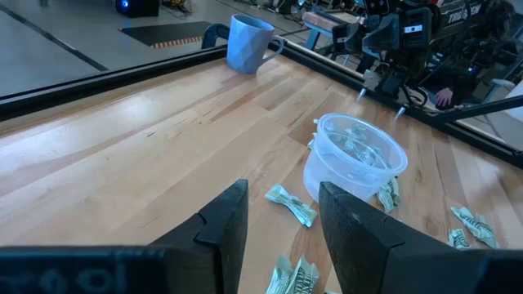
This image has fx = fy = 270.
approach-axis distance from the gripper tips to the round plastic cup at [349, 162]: 15.9 cm.
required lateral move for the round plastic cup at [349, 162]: Right.
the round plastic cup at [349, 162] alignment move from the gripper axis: Right 7.9 cm; down 5.2 cm.
